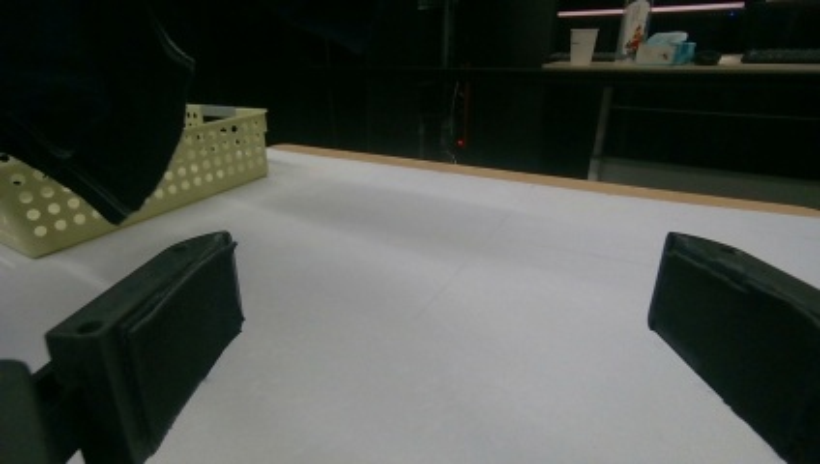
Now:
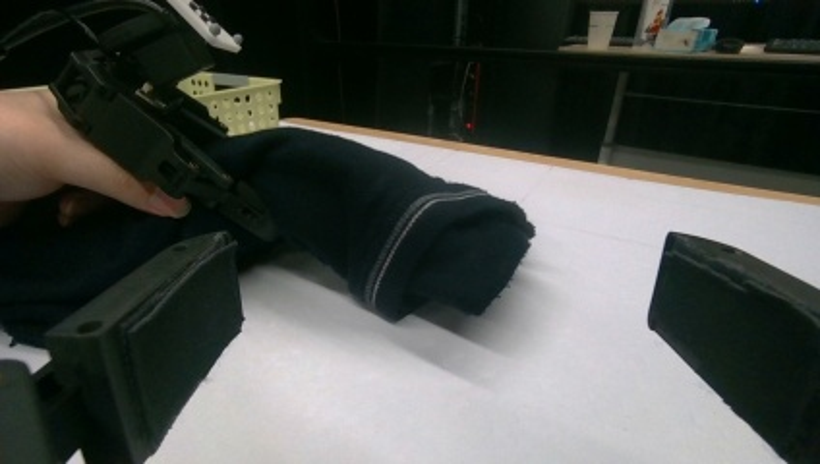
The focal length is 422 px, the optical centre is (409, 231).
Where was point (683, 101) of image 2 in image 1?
[668, 112]
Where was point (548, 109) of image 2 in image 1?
[536, 124]
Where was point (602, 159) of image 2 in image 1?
[592, 172]
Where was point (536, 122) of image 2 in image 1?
[526, 138]
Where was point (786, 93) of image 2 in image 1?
[767, 101]
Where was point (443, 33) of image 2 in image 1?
[431, 55]
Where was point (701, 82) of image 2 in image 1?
[684, 93]
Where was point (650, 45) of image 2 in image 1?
[631, 59]
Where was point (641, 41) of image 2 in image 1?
[622, 56]
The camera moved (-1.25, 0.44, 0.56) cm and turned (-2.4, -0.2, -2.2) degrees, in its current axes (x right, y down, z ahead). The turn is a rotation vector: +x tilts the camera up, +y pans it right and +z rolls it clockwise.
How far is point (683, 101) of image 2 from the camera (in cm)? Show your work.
Same point in image 1: (668, 112)
Lens distortion: small
Without the rotation = (668, 112) rotated by (2.4, 0.2, 2.2) degrees = (678, 103)
Shift in x = 678 − 683 = -5 px, too small to triangulate
Estimated depth ≈ 144.6 cm
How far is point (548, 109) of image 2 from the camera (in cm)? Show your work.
Same point in image 1: (536, 124)
Lens distortion: small
Without the rotation = (536, 124) rotated by (2.4, 0.2, 2.2) degrees = (543, 110)
Shift in x = 543 − 548 = -5 px, too small to triangulate
Estimated depth ≈ 158.8 cm
